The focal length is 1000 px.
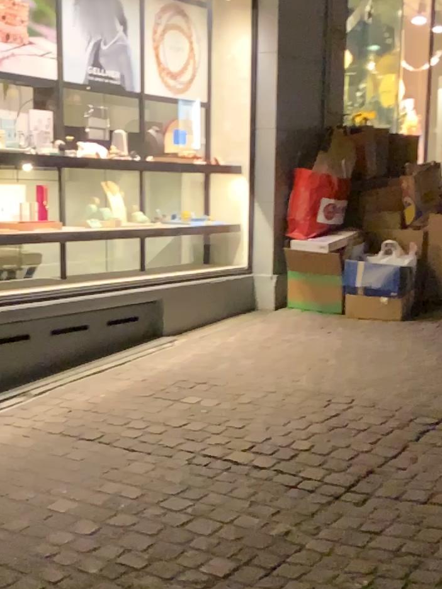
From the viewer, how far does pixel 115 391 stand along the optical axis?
16.1 feet

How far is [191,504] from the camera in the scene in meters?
3.56

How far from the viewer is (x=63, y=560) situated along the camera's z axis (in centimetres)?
315

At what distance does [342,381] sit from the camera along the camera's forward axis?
495cm

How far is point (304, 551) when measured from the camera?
3132 mm

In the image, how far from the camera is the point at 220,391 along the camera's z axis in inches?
191

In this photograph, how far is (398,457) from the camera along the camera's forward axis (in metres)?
3.92

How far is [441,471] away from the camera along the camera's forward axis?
374 cm
